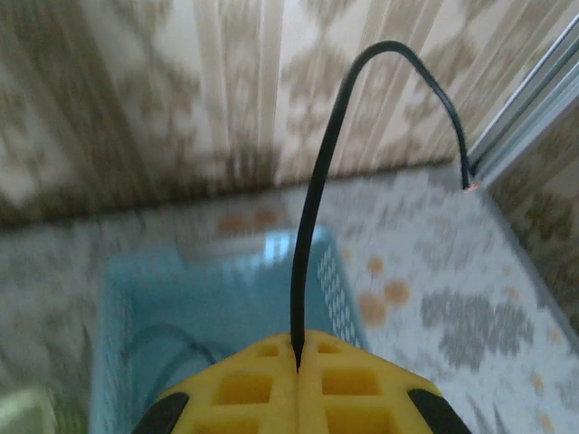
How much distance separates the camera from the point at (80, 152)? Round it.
Roughly 34 centimeters
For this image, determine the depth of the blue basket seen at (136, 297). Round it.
Roughly 35 centimeters
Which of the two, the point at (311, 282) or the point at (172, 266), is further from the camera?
The point at (311, 282)
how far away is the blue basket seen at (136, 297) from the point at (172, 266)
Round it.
Roughly 6 centimeters
